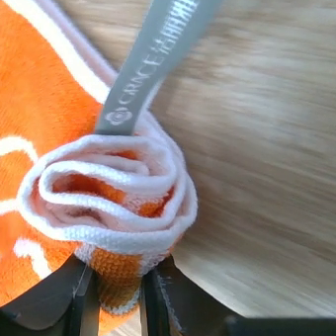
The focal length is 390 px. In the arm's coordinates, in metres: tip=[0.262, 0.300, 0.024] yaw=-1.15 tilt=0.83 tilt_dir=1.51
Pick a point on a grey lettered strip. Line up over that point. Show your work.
Grey lettered strip: at (161, 43)
Spot straight below the gripper: (142, 233)
Error right in the image ≈ 0.017 m
Error up in the image ≈ 0.075 m
Image right, in the arm's axes = (cos(yaw), sin(yaw)) = (cos(-1.15), sin(-1.15)) = (0.408, -0.913)
Image up, in the arm's axes = (-sin(yaw), cos(yaw)) = (0.913, 0.408)
Move = error right × image right + error up × image up = 0.017 × (0.408, -0.913) + 0.075 × (0.913, 0.408) = (0.075, 0.015) m
New position = tip + move = (0.262, 0.300) + (0.075, 0.015) = (0.337, 0.315) m
Length of the move = √(0.075² + 0.015²) = 0.076 m
Already lined up (within 0.02 m)? 0.076 ≥ 0.02, so no
